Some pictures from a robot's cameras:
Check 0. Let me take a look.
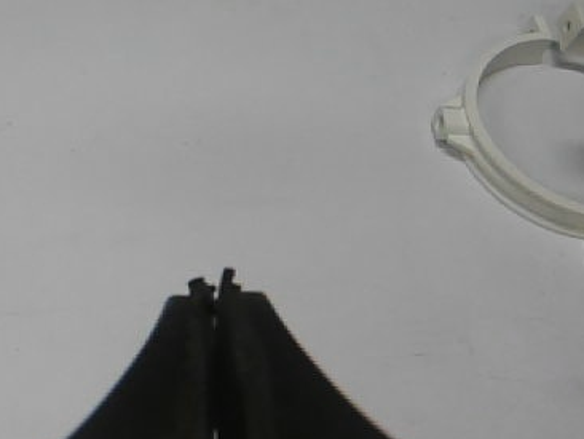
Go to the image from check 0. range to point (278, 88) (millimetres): 424
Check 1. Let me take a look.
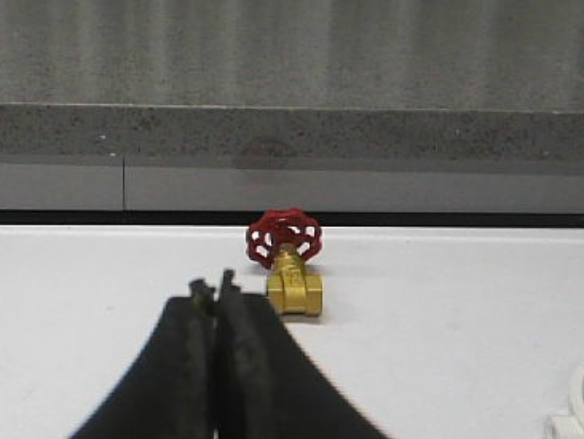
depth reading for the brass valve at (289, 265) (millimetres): 501
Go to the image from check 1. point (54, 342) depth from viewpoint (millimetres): 455
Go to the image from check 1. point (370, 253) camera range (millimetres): 578
